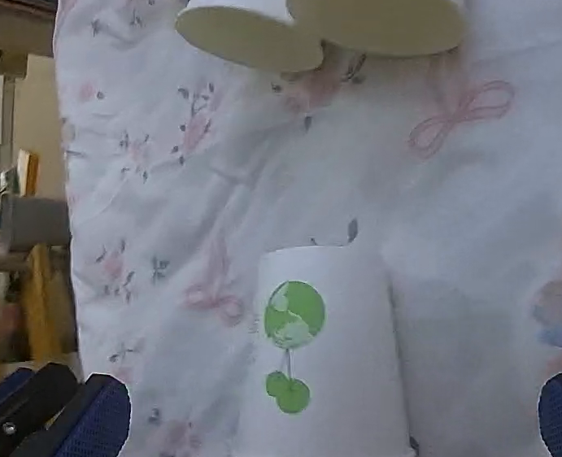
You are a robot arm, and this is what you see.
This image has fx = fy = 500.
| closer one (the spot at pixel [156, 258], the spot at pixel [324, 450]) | the spot at pixel [324, 450] |
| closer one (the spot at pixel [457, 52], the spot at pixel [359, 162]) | the spot at pixel [457, 52] |
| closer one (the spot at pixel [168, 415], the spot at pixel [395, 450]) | the spot at pixel [395, 450] |
